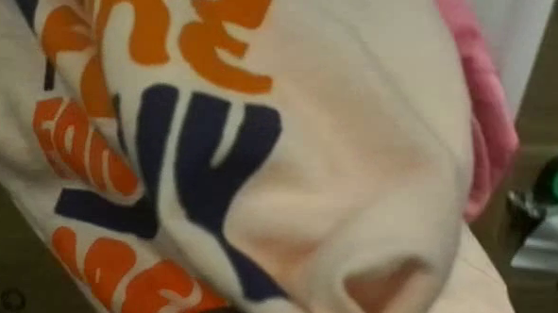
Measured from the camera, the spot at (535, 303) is 35.2 inches away.
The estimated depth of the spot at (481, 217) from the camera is 33.0 inches.
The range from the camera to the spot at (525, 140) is 31.2 inches.
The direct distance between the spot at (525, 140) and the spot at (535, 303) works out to 8.8 inches.
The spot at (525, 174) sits 32.1 inches from the camera.
